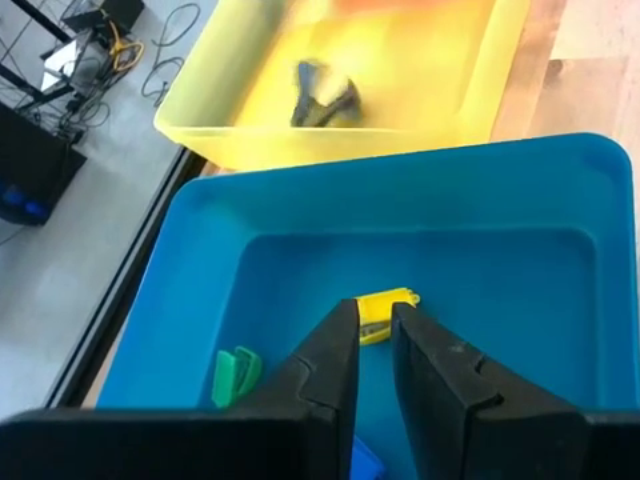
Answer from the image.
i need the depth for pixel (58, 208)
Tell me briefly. Estimated at 2568 millimeters.
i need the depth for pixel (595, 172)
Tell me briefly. Estimated at 182 millimeters.
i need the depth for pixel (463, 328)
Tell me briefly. Estimated at 223 millimeters.
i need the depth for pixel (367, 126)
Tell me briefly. Estimated at 316 millimeters.
